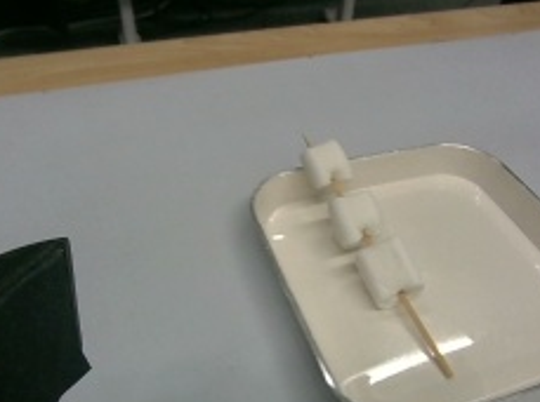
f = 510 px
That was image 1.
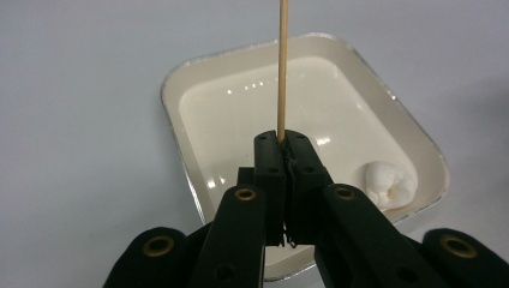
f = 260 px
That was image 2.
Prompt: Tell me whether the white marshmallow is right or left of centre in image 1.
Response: Right.

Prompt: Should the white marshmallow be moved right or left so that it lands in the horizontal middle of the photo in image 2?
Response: Left.

